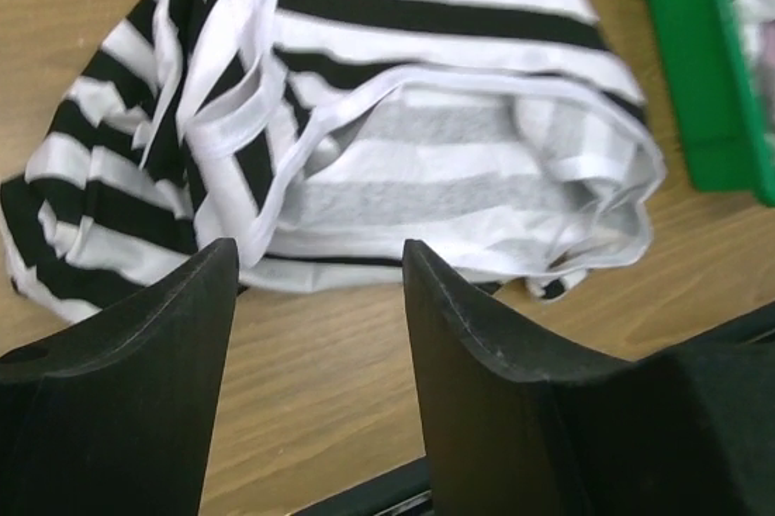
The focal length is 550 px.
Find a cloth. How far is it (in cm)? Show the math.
Pixel: (381, 69)
Endpoints: (72, 87), (622, 61)
Apparent size = sqrt((622 - 72)^2 + (87 - 61)^2) = 551 px
True size: about 28.5 cm
Distance = focal length * true size / apparent size = 550 * 28.5 / 551 = 28.4 cm
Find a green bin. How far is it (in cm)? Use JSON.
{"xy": [722, 115], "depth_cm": 36.7}
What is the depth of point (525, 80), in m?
0.280
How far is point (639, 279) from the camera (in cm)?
38.2
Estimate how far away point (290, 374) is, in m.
0.289
